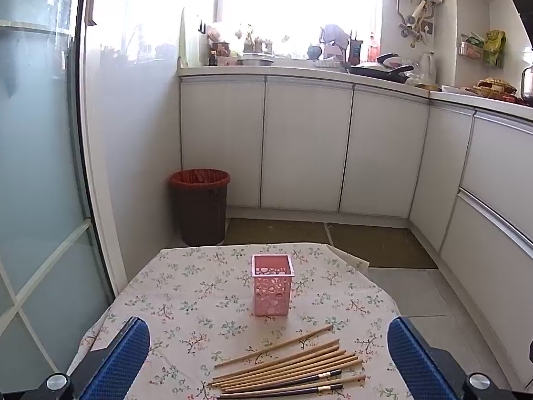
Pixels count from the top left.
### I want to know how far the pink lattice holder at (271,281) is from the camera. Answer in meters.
0.536 m

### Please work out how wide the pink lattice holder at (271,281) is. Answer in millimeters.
68 mm

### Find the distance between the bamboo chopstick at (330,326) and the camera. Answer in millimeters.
551 mm

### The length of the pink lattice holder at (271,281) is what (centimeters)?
12.3 cm

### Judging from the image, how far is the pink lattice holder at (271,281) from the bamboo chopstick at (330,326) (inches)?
5.9 in

